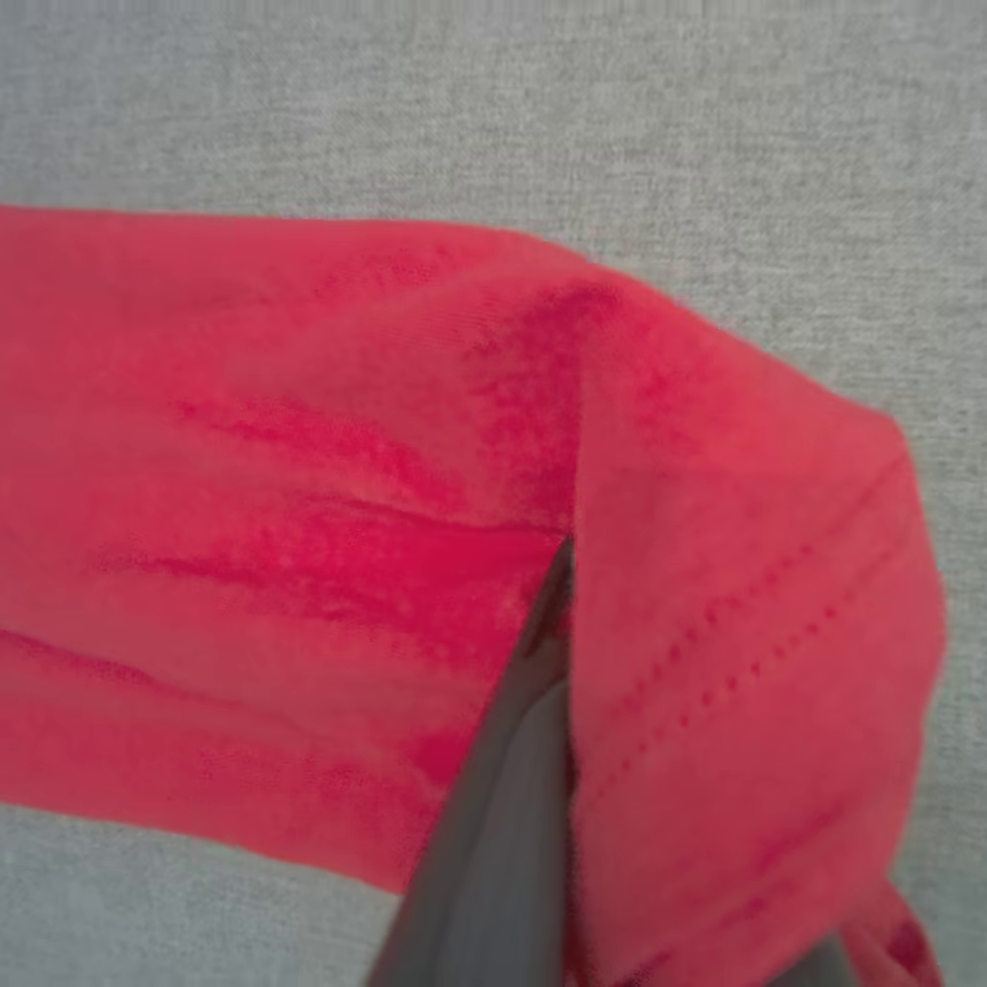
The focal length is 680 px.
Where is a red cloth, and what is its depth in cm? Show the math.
Pixel: (163, 468)
Edge pixels: (310, 862), (340, 222)
Size in pixels = √((340 − 310)² + (862 − 222)²) = 641 px
Actual size ≈ 13.2 cm
Depth = focal length × actual size / size in pixels = 680 × 13.2 / 641 = 14.0 cm
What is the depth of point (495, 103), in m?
0.13
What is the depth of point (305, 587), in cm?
13.7
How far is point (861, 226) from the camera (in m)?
0.12
